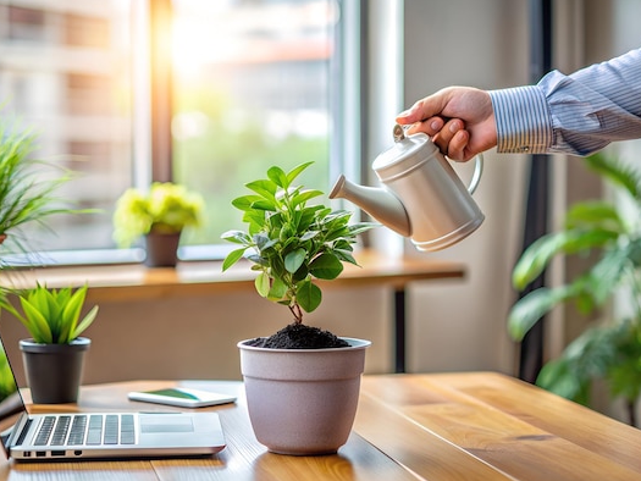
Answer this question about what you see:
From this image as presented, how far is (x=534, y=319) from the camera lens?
318 cm

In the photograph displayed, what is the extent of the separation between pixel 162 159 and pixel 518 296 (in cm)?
138

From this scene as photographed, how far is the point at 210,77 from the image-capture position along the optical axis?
3.46 metres

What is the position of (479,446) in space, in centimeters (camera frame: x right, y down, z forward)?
(21, 27, 129)

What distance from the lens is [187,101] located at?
3386 millimetres

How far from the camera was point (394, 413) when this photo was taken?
4.85 ft

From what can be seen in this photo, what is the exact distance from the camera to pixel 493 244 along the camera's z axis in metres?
3.59

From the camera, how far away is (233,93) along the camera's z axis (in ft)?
11.6

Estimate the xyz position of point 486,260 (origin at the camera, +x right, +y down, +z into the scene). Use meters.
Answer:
(0.61, 0.07, 3.59)

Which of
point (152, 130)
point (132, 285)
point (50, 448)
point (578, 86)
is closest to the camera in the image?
point (50, 448)

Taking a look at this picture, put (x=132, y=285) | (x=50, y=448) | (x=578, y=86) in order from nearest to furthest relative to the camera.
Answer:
(x=50, y=448) → (x=578, y=86) → (x=132, y=285)

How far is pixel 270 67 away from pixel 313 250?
246 cm

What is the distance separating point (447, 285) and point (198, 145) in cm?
102

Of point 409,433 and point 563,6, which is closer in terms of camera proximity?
point 409,433

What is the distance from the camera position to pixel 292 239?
1.21 meters

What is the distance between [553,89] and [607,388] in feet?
8.32

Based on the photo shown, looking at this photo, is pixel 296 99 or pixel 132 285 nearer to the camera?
pixel 132 285

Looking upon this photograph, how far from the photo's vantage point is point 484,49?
11.6 feet

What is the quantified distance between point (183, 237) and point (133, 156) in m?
0.33

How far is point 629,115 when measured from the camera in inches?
56.1

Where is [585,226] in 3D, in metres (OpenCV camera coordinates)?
(0.92, -0.05, 3.44)

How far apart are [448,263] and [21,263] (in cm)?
161

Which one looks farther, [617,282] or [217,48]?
[217,48]
